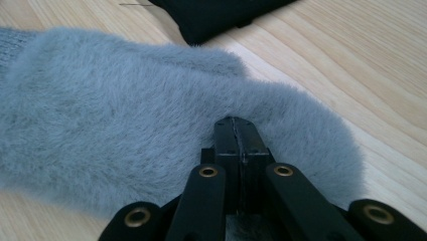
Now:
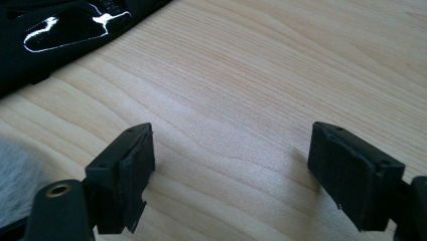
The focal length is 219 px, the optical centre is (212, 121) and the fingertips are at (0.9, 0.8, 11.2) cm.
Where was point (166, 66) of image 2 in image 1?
[361, 33]
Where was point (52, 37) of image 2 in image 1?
out of view
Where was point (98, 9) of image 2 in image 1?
out of view
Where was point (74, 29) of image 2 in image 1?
out of view
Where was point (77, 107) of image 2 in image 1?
[280, 57]
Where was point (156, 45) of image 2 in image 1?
[348, 9]
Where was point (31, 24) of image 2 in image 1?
out of view
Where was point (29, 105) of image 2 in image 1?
[239, 47]
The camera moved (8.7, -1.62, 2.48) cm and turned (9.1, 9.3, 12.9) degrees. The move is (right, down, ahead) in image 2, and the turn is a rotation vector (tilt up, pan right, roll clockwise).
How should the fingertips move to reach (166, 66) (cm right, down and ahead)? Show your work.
Match in image 1: (361, 33)
Lens distortion: small
With the camera's turn undone = (361, 33) rotated by (-9.1, -9.3, -12.9) degrees = (292, 54)
Disparity in x = 292 - 166 = 126 px
Pixels from centre = 292 - 212 = 80 px
Depth = (focal length * move right - pixels from centre * move ahead) / disparity = (219 * 8.7 - 80 * 2.48) / 126 = (1905.3 - 198.4) / 126 = 1706.9 / 126 = 13.5 cm
Right of the camera = (x - centre x) * depth / focal length = (166 - 212) * 13.5 / 219 = -2.8 cm
Down from the camera = (y - centre y) * depth / focal length = (66 - 121) * 13.5 / 219 = -3.4 cm
From the fingertips = (right, down, depth) - fingertips = (-2.8, -3.4, 13.5) - (0.9, 0.8, 11.2) = (-3.7, -4.2, 2.3) cm
Would the fingertips close on that exact spot? no
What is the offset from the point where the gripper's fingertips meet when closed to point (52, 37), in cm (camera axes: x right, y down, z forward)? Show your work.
Match in image 1: out of view, so can't triangulate
Depth ≈ 13.0 cm
Right of the camera = (x - centre x) * depth / focal length = (52 - 212) * 13.0 / 219 = -9.5 cm
Down from the camera = (y - centre y) * depth / focal length = (37 - 121) * 13.0 / 219 = -5.0 cm
From the fingertips = (right, down, depth) - fingertips = (-9.5, -5.0, 13.0) - (0.9, 0.8, 11.2) = (-10.4, -5.8, 1.8) cm
Would the fingertips close on that exact spot? no
